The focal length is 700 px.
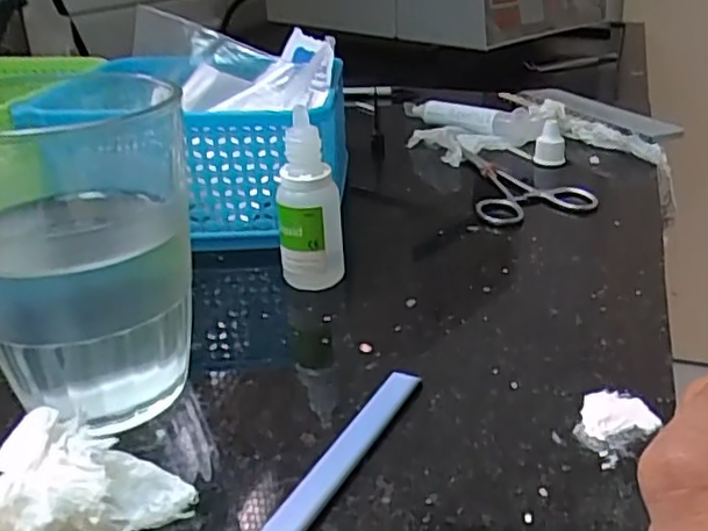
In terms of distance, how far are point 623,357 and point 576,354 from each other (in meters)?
0.016

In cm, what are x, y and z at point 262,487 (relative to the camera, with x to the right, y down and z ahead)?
(-2.3, 5.9, 19.9)

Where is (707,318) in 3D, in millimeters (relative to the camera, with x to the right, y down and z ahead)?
(743, 116, 1387)

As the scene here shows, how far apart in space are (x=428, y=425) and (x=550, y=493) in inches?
1.68

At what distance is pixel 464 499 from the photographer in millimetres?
187

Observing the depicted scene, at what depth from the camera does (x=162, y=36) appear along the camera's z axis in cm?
42.1

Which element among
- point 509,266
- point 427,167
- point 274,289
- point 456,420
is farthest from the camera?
point 427,167

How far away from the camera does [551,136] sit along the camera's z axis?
1.334 ft

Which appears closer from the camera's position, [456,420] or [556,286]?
[456,420]

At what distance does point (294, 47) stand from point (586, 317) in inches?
9.42

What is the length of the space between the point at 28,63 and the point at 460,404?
343 mm

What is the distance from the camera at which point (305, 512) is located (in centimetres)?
18.4

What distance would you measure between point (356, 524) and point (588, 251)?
0.584 feet

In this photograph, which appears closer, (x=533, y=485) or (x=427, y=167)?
(x=533, y=485)

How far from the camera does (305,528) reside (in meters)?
0.181

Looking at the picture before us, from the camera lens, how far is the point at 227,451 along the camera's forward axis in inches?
8.33

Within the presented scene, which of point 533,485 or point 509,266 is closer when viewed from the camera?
point 533,485

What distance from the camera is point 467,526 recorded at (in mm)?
179

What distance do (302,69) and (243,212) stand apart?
0.090m

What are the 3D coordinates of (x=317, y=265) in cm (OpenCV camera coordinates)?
(-1.3, 0.0, 28.6)

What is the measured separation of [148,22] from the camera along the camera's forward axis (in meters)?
0.418

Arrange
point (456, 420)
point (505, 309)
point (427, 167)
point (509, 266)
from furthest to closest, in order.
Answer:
point (427, 167)
point (509, 266)
point (505, 309)
point (456, 420)

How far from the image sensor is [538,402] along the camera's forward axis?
218mm
